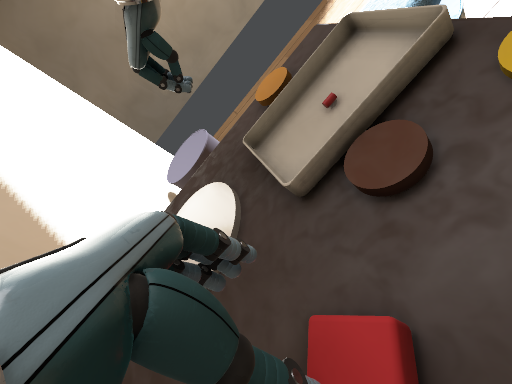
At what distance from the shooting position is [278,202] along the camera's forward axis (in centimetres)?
31.7

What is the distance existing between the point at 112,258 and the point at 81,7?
449.1cm

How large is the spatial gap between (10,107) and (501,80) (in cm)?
169.5

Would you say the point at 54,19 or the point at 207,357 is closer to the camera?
the point at 207,357

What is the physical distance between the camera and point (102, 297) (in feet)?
0.201

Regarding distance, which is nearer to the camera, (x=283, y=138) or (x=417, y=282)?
(x=417, y=282)

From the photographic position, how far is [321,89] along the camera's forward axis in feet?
1.186

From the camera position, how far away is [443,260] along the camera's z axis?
0.177 metres

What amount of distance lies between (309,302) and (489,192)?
0.152 metres

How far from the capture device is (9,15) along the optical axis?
10.289 feet

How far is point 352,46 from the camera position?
1.179ft

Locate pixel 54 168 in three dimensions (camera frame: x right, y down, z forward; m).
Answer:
(-0.824, -0.096, 1.105)

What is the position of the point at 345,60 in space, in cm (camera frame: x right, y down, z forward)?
(11.8, -17.3, 35.5)

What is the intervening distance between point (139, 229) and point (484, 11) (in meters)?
1.807

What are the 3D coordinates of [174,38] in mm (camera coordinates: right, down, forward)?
(-1149, -2164, 3809)

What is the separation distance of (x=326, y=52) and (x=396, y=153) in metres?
0.220

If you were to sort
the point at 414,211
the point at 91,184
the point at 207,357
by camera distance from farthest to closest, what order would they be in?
the point at 91,184 → the point at 414,211 → the point at 207,357

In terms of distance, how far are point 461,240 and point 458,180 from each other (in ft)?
0.149

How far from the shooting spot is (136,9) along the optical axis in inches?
12.70

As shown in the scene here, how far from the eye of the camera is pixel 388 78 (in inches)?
9.94

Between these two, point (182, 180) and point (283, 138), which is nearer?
point (283, 138)

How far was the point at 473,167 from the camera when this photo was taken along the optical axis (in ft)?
0.626

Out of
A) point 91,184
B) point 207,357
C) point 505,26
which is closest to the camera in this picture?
point 207,357
